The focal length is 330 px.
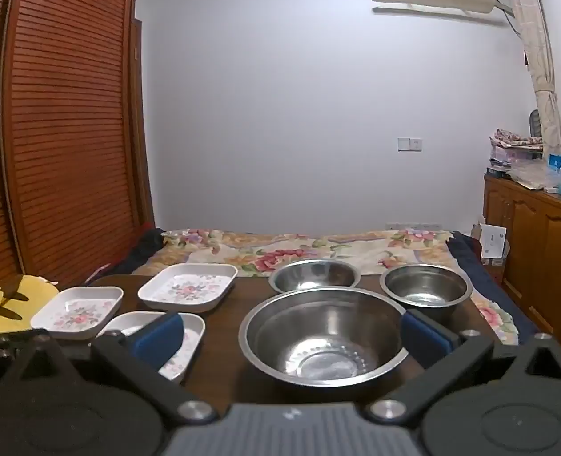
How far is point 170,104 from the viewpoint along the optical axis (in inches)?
85.76

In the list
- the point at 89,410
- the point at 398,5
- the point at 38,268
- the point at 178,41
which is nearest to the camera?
the point at 89,410

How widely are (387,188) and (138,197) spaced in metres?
1.534

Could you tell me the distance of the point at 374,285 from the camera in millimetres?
488

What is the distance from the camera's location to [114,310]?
17.43 inches

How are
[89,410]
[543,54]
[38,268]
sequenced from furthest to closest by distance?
[543,54], [38,268], [89,410]

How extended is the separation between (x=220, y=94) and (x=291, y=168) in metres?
0.715

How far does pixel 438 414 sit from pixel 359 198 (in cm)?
217.4

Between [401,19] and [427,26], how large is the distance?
187 mm

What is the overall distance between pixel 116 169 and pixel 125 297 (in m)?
0.952

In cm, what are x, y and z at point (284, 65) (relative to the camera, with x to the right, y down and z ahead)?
(1.9, -107.5, 199.0)

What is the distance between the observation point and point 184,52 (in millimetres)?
2059

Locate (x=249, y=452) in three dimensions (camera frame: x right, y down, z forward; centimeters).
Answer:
(-0.6, 3.8, 4.7)

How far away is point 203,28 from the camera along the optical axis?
1.993 metres

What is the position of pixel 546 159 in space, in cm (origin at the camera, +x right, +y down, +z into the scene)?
(159.1, -42.8, 146.6)

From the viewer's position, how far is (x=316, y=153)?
212.0 cm

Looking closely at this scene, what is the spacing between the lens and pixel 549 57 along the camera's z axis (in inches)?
51.12

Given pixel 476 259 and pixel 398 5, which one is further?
pixel 398 5

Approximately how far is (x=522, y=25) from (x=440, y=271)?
2.099 meters

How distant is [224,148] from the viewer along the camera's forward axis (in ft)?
7.229

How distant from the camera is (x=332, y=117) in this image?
2042 mm

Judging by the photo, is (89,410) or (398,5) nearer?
(89,410)

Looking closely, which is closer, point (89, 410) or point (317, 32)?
point (89, 410)
